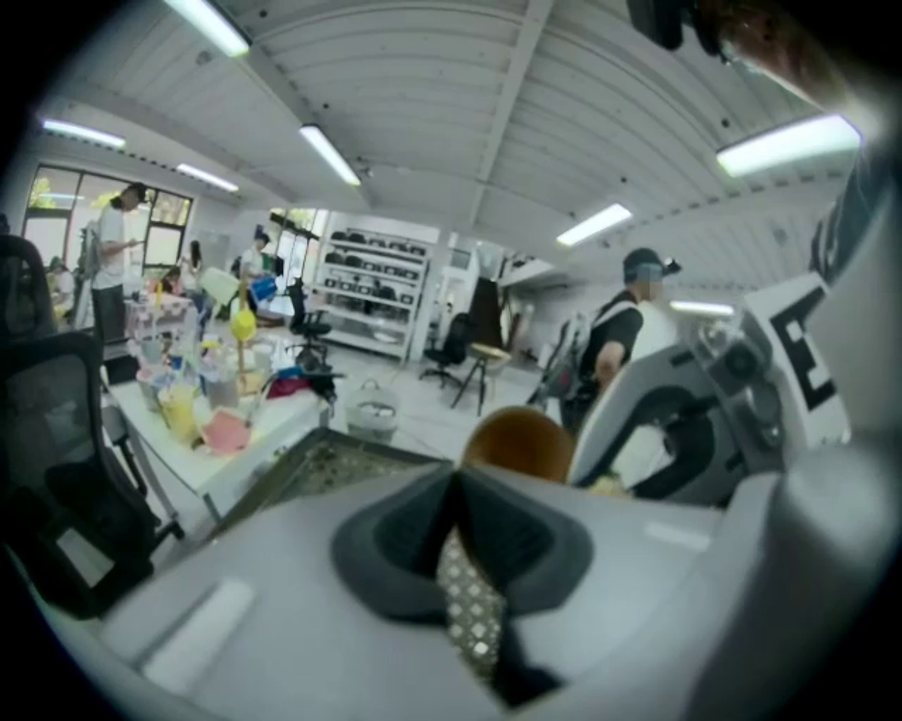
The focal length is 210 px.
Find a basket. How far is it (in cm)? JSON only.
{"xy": [374, 421], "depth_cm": 123.3}
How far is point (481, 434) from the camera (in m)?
0.14
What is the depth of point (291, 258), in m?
4.04
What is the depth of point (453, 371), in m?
3.37
